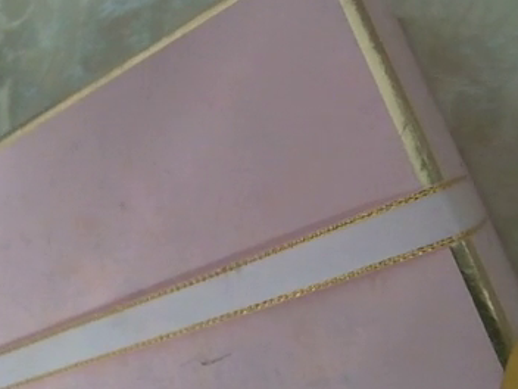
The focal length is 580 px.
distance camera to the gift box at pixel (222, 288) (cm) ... 12
